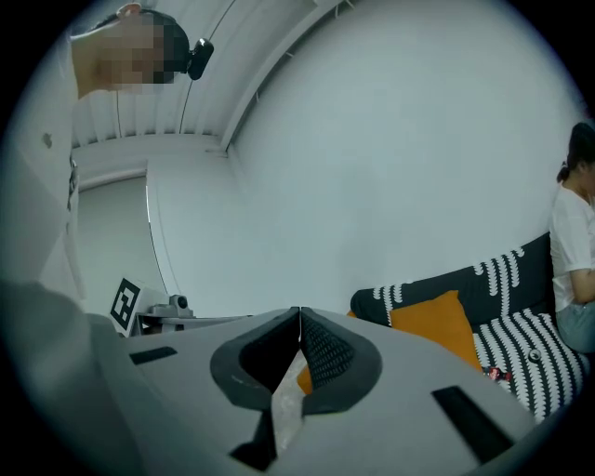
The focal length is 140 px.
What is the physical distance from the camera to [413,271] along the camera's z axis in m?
0.656

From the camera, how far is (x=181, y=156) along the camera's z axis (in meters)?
1.206

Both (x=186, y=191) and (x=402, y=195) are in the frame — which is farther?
(x=186, y=191)

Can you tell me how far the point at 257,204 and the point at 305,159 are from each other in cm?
69.1

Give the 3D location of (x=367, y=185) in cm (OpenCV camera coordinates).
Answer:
(40.4, -31.0, 75.2)

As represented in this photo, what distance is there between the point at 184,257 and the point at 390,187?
1599mm

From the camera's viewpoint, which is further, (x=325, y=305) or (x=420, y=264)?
(x=325, y=305)

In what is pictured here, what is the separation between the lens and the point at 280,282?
138.0cm

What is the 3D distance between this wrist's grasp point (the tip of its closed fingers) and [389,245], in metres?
0.822

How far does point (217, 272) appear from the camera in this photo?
1144 millimetres

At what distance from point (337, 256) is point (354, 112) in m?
0.976

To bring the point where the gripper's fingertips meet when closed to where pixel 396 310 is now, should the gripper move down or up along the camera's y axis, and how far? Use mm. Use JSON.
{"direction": "down", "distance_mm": 363}

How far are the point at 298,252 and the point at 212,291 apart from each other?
83.5 centimetres

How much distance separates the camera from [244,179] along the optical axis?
4.978ft

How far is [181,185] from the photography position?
115.4 centimetres

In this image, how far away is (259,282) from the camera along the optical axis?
136.9 centimetres

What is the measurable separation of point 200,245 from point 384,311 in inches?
60.08

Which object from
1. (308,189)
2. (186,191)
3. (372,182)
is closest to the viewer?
(372,182)

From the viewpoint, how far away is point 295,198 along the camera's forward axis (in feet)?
3.613

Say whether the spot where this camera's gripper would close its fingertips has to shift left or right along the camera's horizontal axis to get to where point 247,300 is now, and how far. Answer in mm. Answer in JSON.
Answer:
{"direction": "left", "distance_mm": 483}

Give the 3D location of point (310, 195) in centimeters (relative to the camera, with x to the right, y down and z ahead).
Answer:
(8.6, -31.0, 100.1)

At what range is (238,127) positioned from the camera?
147.8cm

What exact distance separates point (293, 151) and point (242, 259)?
1.102m

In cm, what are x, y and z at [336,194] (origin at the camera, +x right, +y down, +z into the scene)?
(24.3, -28.5, 88.6)

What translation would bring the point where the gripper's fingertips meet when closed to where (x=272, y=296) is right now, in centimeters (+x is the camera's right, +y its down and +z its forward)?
(-27.2, 56.3, 130.4)

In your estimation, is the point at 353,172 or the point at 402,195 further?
the point at 353,172

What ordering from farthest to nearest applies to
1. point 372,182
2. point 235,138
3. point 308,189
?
1. point 235,138
2. point 308,189
3. point 372,182
